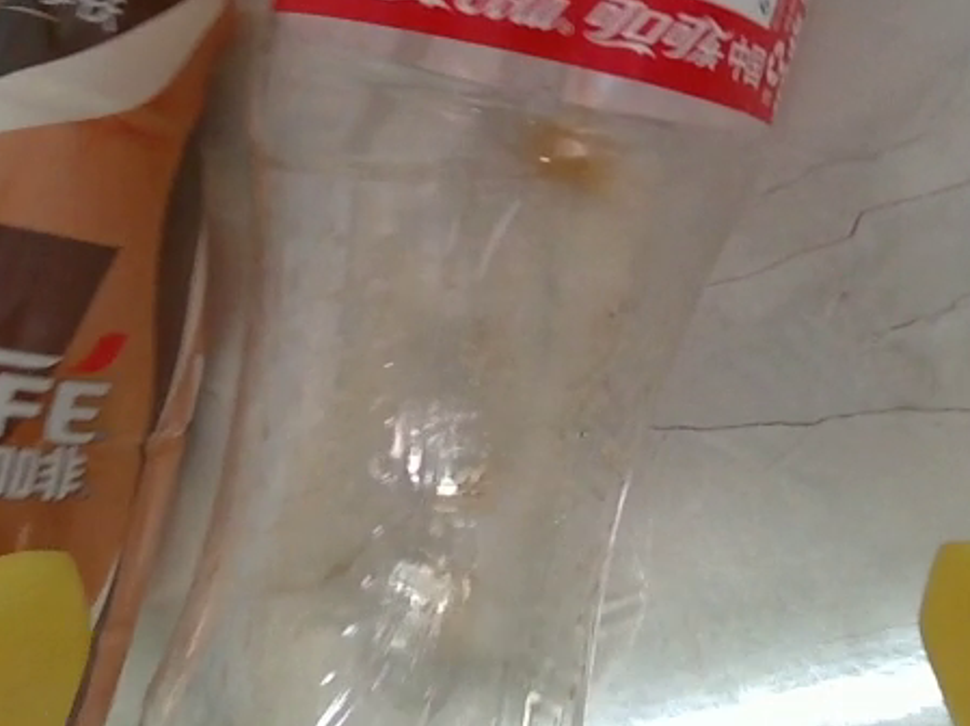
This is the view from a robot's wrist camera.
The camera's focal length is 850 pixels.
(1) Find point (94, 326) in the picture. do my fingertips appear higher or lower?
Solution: Lower.
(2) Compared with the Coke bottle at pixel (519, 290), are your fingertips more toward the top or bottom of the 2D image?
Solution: Bottom.
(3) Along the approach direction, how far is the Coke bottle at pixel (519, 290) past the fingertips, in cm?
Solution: 5.9cm.
